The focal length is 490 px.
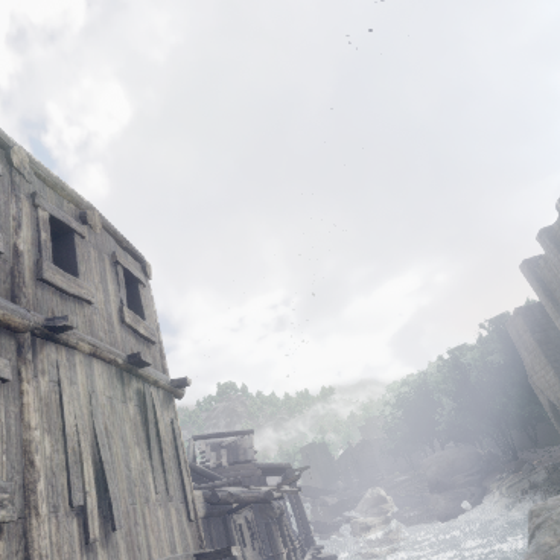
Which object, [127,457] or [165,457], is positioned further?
[165,457]

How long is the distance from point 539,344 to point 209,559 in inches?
1418

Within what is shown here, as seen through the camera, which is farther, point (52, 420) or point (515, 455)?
point (515, 455)

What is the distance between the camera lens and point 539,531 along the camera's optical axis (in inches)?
754

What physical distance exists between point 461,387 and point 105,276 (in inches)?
2057

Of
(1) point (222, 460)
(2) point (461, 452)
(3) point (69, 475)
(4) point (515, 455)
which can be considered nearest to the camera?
(3) point (69, 475)

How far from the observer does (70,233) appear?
747 centimetres

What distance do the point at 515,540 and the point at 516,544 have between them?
0.75 meters

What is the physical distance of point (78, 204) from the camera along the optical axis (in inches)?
315

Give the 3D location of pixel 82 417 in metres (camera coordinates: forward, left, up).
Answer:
(5.99, 2.44, -1.64)

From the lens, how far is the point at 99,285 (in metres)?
7.89

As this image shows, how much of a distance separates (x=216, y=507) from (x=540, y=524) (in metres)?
11.0

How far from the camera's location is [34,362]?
538 cm

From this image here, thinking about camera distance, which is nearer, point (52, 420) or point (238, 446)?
point (52, 420)

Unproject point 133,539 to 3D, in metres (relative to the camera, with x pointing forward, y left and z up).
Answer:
(6.43, 1.88, -3.16)

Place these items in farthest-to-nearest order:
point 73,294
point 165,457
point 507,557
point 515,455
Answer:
point 515,455 > point 507,557 > point 165,457 > point 73,294

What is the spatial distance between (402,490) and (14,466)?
77803mm

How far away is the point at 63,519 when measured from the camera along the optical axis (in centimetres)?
510

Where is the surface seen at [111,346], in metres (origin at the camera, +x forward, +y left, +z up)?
(7.61, 2.68, -1.00)

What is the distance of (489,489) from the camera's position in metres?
51.9

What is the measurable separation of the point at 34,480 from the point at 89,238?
4328mm

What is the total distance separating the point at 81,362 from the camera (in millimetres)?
6425

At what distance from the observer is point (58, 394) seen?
5.68 metres
